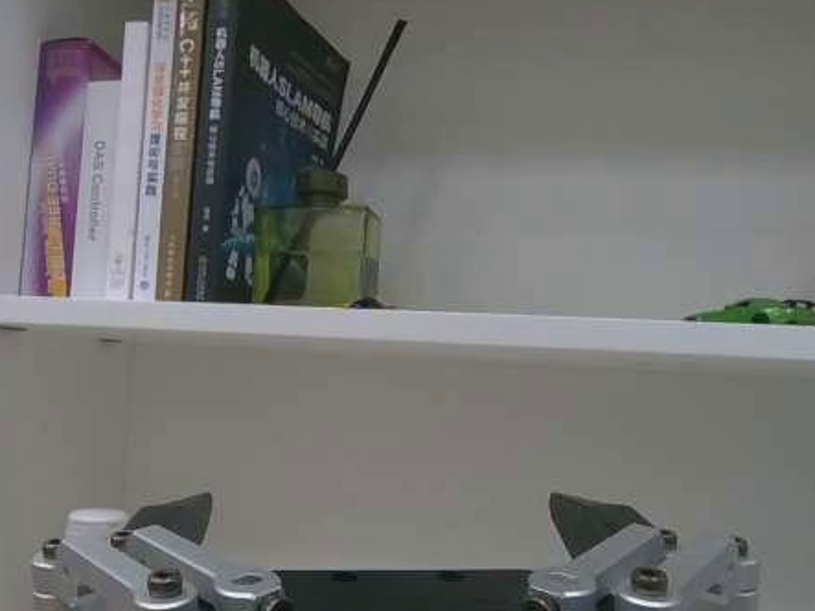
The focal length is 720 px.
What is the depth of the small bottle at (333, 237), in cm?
55.3
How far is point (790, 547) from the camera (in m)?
0.570
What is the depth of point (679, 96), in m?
0.608
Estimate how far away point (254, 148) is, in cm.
53.7
